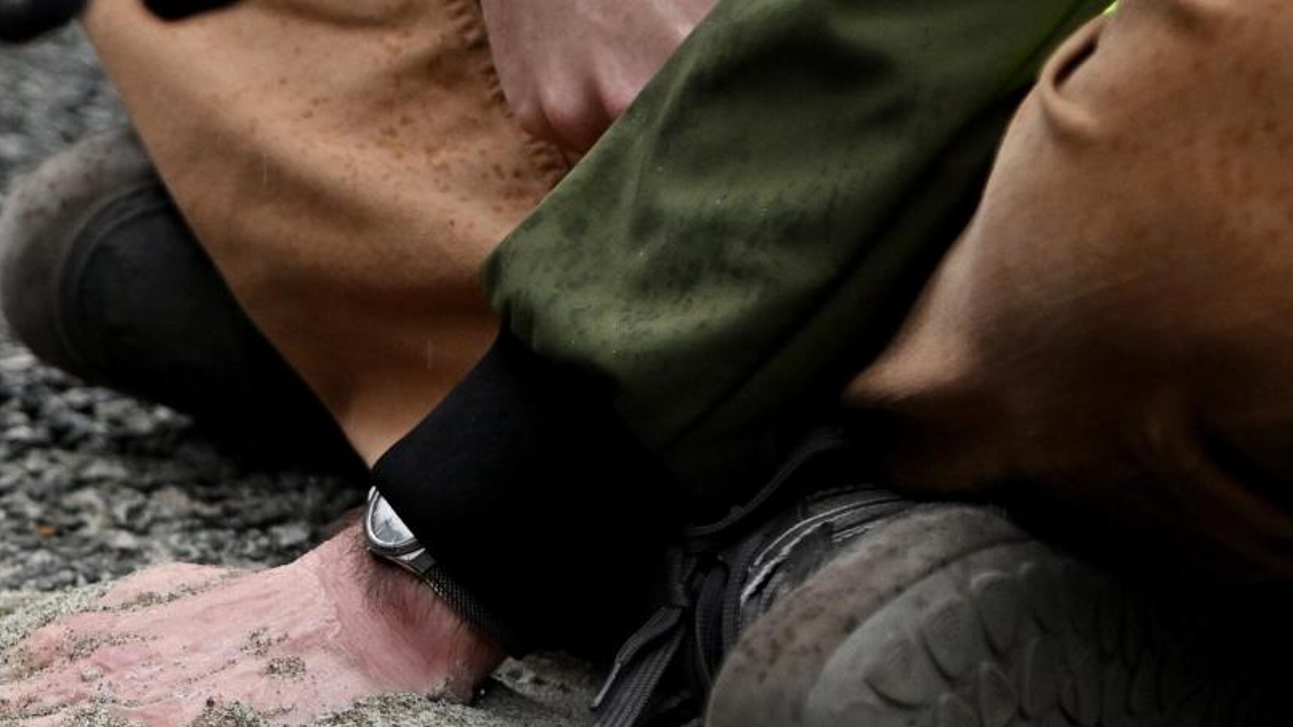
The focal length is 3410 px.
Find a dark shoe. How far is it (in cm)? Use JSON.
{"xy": [929, 714], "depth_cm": 87.2}
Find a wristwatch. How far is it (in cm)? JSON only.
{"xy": [425, 568], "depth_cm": 103.5}
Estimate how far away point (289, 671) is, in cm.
103.6
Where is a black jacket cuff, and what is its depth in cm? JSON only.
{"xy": [536, 503], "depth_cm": 99.5}
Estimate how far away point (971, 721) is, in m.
0.879
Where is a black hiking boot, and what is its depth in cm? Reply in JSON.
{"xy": [146, 302], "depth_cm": 127.4}
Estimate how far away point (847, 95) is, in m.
0.938
